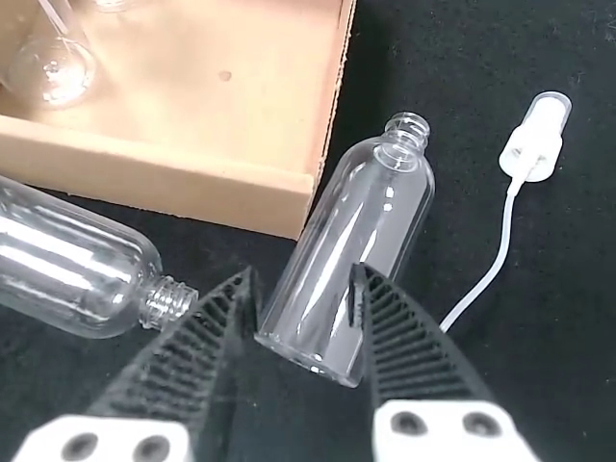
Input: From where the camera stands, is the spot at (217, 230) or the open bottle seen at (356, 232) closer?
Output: The open bottle seen at (356, 232) is nearer the lens.
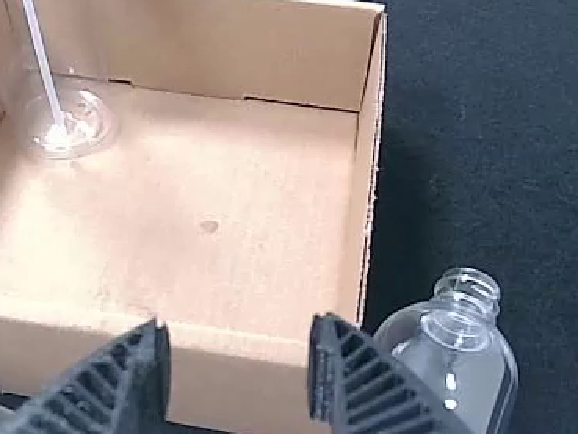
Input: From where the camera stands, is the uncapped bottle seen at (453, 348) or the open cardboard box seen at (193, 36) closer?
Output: The uncapped bottle is nearer the lens.
